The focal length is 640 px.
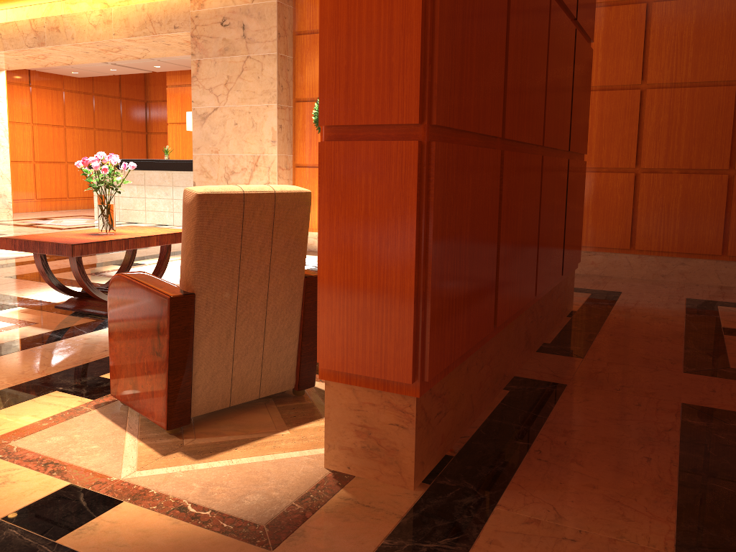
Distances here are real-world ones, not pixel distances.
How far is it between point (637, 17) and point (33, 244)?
558 centimetres

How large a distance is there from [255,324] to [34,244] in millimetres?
2364

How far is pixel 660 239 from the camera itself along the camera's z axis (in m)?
6.20

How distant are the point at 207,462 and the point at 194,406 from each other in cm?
30

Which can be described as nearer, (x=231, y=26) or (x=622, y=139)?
(x=622, y=139)

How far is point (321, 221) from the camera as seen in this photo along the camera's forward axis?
6.81ft

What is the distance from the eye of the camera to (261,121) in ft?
25.5

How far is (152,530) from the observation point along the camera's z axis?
1.82 metres

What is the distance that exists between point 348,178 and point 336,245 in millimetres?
219

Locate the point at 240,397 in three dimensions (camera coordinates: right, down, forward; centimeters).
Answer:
(-53, 61, 265)

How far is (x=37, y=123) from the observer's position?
536 inches

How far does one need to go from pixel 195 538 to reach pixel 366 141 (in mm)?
1256

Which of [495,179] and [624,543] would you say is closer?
[624,543]

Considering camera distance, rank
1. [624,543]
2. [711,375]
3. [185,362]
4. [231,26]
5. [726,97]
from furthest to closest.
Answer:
1. [231,26]
2. [726,97]
3. [711,375]
4. [185,362]
5. [624,543]

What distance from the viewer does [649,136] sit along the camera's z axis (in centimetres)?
615

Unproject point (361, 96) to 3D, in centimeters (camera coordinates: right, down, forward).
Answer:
(-2, -47, 196)

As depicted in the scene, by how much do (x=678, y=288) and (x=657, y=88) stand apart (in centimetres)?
192

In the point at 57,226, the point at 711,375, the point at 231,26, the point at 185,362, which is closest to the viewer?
the point at 185,362

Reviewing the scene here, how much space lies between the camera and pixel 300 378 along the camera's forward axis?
284 centimetres

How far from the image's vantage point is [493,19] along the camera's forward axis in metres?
2.36

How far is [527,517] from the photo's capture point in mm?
1921

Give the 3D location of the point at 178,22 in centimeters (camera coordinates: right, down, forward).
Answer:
(-243, -292, 817)

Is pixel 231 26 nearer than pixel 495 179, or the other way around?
pixel 495 179
